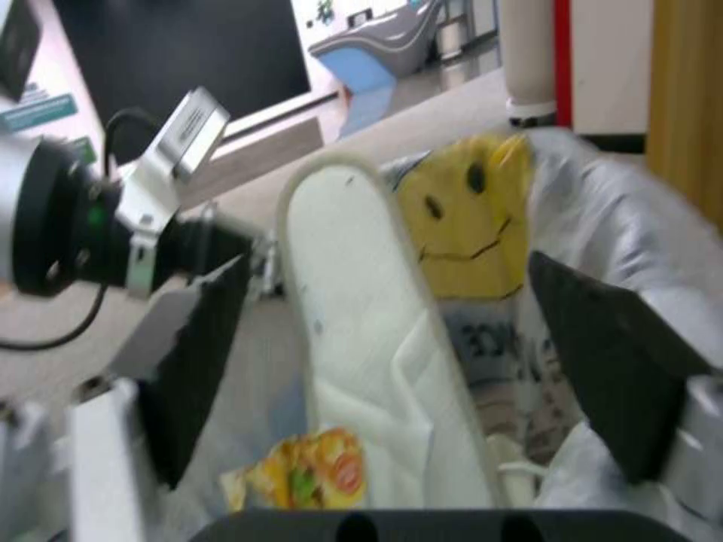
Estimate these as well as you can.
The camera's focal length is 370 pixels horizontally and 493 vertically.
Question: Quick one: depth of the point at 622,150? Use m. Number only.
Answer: 1.198

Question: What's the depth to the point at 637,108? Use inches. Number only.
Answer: 44.2

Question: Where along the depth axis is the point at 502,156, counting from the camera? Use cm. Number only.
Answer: 21.9

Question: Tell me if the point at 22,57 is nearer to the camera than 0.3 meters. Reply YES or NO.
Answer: NO

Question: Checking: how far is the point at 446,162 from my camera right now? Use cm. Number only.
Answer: 23.2

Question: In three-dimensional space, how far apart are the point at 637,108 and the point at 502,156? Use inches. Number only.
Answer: 48.1

